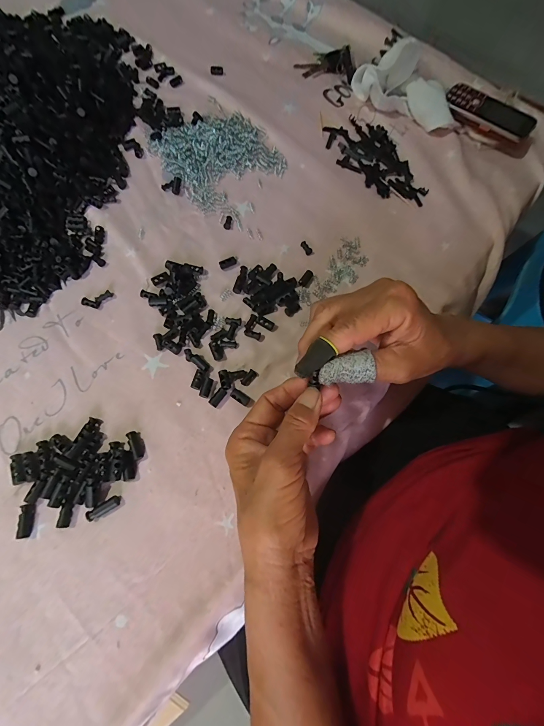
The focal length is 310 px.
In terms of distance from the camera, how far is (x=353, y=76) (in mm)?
445

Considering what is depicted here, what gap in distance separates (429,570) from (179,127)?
529mm

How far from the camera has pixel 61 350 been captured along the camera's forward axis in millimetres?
297

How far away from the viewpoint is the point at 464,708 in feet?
0.453

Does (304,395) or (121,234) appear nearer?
(304,395)

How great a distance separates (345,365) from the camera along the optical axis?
219 millimetres

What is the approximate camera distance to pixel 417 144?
416mm

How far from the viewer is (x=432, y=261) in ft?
1.157

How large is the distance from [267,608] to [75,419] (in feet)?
0.718

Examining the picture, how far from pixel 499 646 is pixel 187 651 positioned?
203mm

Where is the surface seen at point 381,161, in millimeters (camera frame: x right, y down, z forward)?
(146, -267, 407)

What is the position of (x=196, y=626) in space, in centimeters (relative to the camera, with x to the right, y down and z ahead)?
(-5.6, 19.5, 22.7)

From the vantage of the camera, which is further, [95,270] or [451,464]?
[95,270]

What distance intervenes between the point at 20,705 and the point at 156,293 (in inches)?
12.91

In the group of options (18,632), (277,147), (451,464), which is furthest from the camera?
(277,147)

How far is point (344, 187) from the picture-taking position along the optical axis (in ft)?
1.282

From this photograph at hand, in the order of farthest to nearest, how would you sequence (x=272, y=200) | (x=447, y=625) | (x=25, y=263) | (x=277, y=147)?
(x=277, y=147)
(x=272, y=200)
(x=25, y=263)
(x=447, y=625)

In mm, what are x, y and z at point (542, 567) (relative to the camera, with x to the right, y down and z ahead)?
(139, 105, 158)

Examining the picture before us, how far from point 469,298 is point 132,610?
0.437 meters

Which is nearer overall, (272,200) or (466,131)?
(272,200)

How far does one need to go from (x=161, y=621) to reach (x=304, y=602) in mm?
110

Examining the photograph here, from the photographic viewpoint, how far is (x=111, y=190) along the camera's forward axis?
0.371 metres

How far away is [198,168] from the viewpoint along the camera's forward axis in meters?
0.384
